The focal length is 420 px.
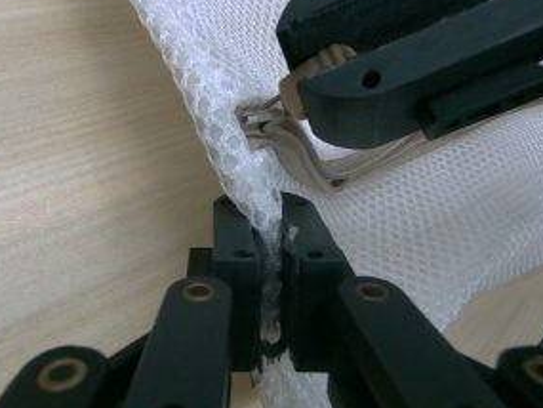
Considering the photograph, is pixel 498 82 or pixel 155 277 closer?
pixel 498 82

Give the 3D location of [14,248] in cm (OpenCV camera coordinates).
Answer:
(-6.6, 1.2, 10.0)

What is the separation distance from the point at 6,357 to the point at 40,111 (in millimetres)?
68

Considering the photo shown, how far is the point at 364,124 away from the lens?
0.251ft

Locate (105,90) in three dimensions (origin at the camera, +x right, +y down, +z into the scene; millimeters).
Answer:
(-54, -37, 129)

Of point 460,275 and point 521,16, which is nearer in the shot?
point 521,16

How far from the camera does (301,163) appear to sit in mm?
124

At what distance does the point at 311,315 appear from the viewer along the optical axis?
0.075 meters

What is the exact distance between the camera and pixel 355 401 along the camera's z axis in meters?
0.063

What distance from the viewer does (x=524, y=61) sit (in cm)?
7.2

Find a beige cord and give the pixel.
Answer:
(300,149)

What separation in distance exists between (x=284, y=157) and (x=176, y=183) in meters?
0.037

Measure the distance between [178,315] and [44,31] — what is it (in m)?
0.113

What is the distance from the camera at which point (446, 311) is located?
0.511 ft

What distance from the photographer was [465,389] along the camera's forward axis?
49mm

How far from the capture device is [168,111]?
0.139m

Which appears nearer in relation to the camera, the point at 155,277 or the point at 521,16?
the point at 521,16

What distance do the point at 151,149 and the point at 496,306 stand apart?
6.41 inches
